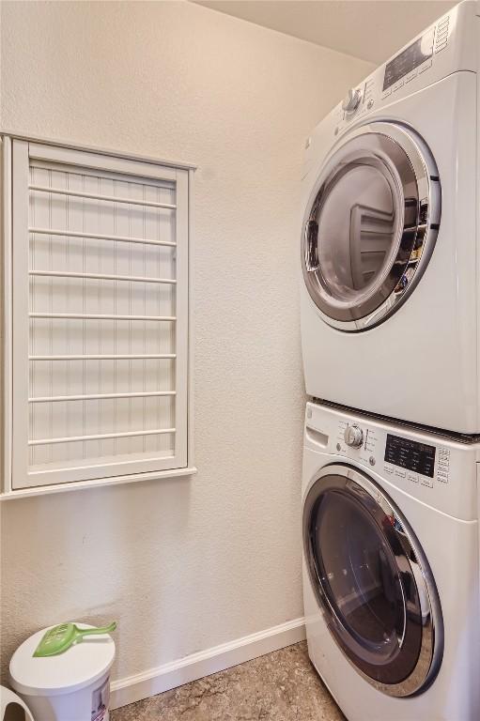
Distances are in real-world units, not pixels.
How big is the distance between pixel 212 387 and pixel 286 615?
104 centimetres

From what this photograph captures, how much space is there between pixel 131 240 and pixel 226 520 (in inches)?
43.1

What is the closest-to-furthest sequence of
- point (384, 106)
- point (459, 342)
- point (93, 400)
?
1. point (459, 342)
2. point (384, 106)
3. point (93, 400)

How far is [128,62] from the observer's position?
4.28ft

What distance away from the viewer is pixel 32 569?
1228 mm

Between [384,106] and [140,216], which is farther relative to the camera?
[140,216]

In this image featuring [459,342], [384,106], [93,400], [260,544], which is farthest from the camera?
[260,544]

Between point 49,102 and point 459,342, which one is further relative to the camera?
point 49,102

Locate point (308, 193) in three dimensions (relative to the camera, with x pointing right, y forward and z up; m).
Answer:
(0.25, 1.38, 0.60)

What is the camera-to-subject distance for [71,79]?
1236 mm

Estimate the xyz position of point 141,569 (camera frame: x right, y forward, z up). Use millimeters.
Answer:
(-352, 1367, -746)

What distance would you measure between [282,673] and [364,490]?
0.96 metres

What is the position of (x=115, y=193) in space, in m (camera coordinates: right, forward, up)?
(-0.43, 1.31, 0.57)

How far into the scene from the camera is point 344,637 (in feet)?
3.99

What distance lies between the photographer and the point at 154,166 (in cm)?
132

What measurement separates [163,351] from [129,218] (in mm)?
478

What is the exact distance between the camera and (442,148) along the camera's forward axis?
2.90 feet

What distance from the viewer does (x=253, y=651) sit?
1554 millimetres

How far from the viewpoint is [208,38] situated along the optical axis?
4.63 ft

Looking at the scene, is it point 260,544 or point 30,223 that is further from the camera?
point 260,544

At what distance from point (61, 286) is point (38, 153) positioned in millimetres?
401

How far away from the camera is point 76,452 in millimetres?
1282

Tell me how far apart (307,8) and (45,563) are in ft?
7.09
